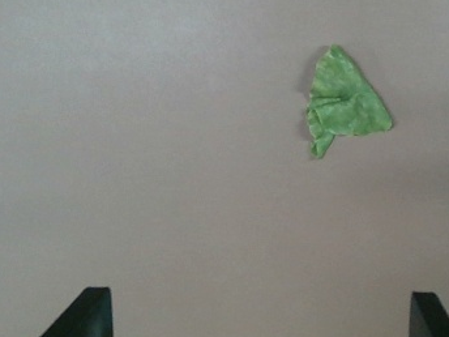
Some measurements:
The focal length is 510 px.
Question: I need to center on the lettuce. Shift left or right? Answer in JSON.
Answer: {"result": "right"}

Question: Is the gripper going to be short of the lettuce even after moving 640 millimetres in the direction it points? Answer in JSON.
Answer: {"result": false}

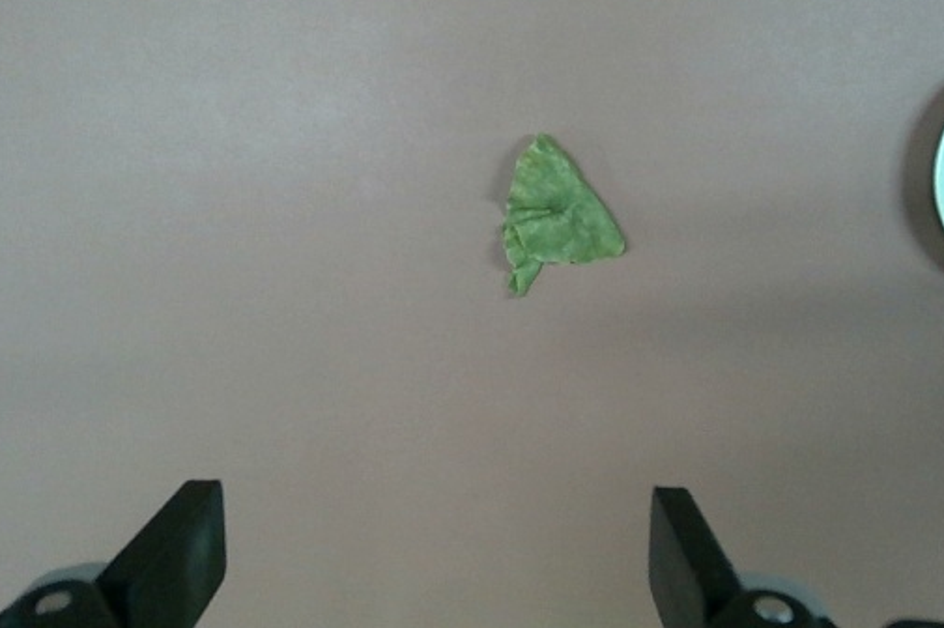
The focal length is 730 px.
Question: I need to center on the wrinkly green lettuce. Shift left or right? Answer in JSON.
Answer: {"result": "right"}

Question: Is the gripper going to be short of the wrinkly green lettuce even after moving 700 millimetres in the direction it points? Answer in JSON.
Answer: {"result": false}

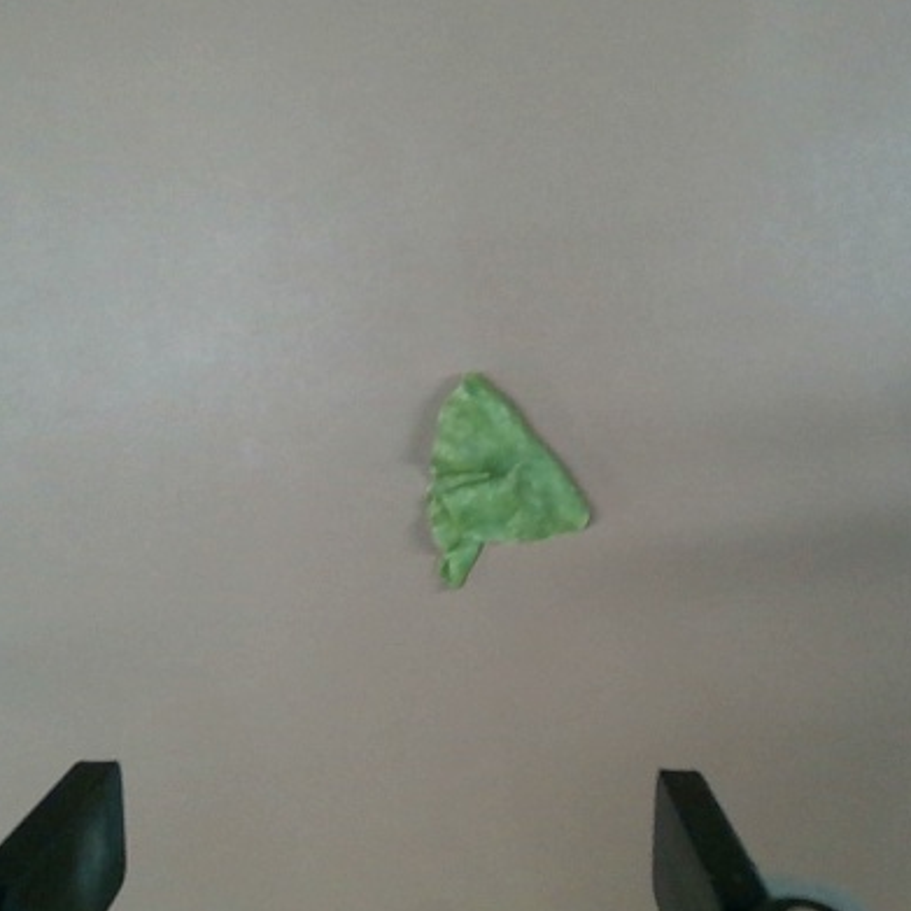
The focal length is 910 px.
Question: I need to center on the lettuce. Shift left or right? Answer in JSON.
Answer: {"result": "right"}

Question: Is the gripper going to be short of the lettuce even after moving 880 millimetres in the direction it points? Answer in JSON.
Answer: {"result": false}

